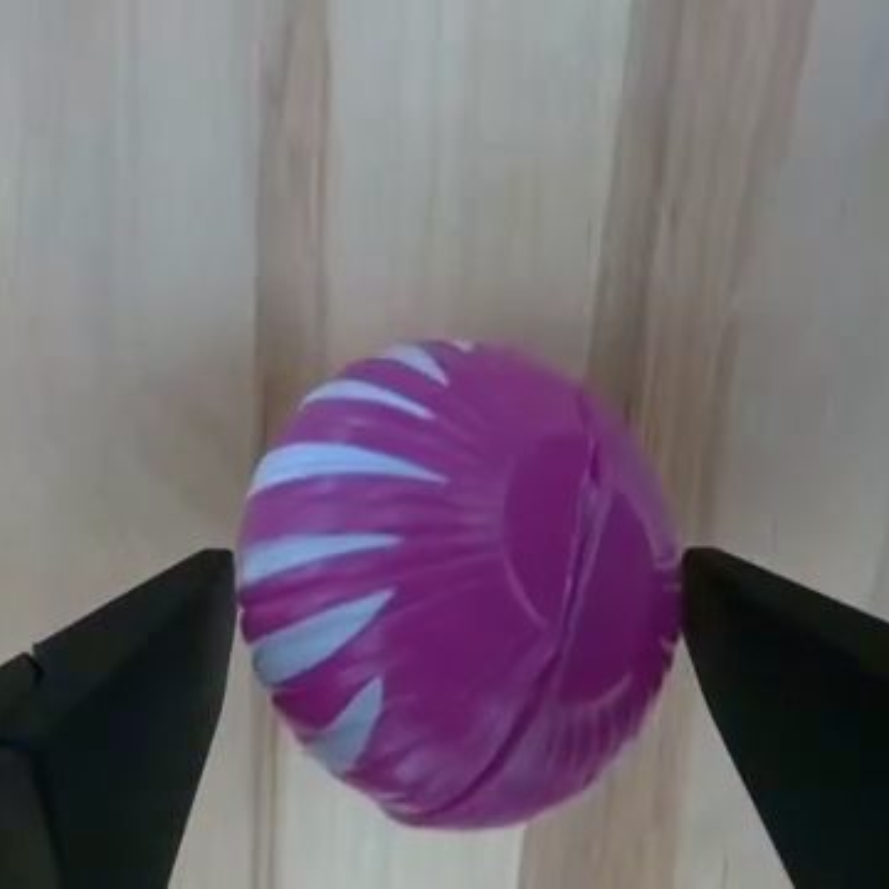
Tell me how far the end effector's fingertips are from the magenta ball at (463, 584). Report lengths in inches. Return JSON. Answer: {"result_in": 1.2}
